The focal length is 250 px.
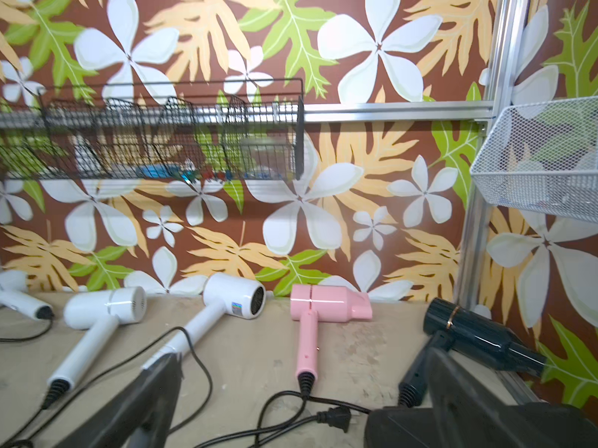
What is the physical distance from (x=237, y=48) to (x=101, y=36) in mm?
283

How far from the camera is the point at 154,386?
0.261ft

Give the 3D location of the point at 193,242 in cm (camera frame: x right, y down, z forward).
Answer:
(-26.1, 4.3, 62.4)

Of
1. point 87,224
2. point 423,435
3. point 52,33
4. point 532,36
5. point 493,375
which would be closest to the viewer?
point 423,435

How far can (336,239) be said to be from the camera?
1.939 feet

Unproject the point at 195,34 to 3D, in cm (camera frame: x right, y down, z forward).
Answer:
(-20.7, -35.3, 50.3)

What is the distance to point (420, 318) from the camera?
0.513 m

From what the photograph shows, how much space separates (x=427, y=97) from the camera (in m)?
0.499

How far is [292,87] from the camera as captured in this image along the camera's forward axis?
0.512m

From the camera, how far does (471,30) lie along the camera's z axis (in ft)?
1.531

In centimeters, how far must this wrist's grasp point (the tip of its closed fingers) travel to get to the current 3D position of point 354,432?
29.6

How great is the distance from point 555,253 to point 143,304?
734 millimetres

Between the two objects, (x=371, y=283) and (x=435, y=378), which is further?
(x=371, y=283)

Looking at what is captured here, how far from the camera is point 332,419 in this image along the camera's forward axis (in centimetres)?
31.0

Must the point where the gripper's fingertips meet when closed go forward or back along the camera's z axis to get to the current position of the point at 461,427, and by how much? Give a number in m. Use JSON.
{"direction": "back", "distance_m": 0.018}

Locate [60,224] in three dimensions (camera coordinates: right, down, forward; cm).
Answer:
(-60.2, 0.2, 64.1)

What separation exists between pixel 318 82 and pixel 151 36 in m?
0.347

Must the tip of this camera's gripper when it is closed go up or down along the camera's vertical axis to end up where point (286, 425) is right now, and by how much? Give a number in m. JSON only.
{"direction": "down", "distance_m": 0.186}

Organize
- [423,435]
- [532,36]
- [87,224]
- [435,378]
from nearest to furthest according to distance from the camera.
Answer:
[435,378], [423,435], [532,36], [87,224]

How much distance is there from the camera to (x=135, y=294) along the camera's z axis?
49.9cm

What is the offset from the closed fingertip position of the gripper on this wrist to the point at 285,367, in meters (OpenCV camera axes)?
(-0.023, 0.164, 0.308)

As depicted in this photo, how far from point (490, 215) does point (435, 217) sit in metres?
0.101

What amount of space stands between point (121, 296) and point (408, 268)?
61.1 cm

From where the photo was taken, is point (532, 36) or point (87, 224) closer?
point (532, 36)

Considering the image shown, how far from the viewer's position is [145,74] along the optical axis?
529 millimetres

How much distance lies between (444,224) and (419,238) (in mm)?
60

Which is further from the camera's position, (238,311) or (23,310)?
(23,310)
